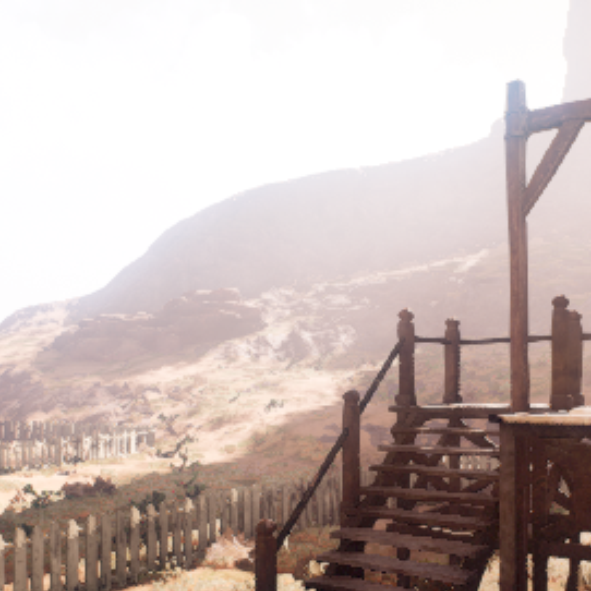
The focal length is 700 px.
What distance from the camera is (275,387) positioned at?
37647 mm

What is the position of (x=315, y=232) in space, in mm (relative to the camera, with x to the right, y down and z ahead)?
(2211, -5980, 72909)

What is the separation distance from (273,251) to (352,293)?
1549 cm

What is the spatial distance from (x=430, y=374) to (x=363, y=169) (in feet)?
161

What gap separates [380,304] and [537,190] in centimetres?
4533

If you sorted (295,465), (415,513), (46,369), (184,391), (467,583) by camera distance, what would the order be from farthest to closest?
1. (46,369)
2. (184,391)
3. (295,465)
4. (415,513)
5. (467,583)

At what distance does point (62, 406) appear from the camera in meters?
42.6

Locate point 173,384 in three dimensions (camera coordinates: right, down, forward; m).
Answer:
(-7.01, 5.41, 40.79)

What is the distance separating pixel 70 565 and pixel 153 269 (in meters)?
62.9

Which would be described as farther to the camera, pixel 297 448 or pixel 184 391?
pixel 184 391

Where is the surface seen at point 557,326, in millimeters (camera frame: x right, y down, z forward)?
(2702, 338, 7042)

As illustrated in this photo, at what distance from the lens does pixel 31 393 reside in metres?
45.5

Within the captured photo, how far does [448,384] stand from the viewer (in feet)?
30.8

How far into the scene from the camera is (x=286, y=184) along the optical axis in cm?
7934

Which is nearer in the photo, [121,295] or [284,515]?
[284,515]

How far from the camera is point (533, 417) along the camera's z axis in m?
5.45

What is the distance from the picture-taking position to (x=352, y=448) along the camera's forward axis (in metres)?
7.20

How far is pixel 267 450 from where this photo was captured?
25749 mm

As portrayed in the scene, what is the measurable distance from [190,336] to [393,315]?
1471 cm

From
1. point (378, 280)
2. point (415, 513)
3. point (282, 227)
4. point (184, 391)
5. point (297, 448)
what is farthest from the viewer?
point (282, 227)

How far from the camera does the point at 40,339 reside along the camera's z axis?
193 feet

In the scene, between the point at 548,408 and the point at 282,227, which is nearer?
the point at 548,408

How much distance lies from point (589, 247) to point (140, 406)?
35417mm
